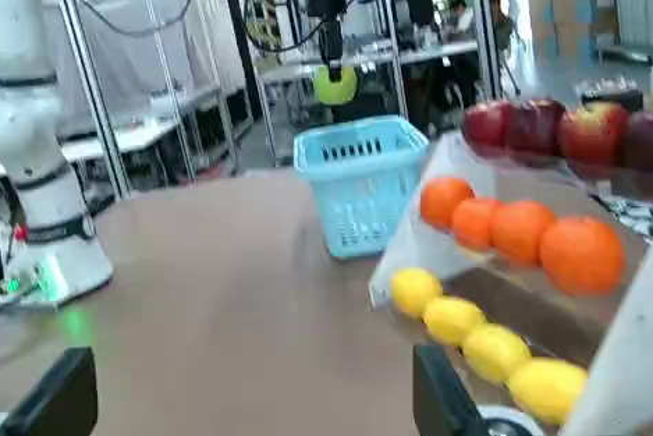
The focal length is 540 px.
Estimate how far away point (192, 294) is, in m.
0.95
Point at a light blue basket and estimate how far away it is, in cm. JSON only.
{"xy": [359, 166], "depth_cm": 85.2}
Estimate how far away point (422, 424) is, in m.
0.13
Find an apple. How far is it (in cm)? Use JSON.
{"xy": [591, 128], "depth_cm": 54.9}
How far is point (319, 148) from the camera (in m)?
1.17
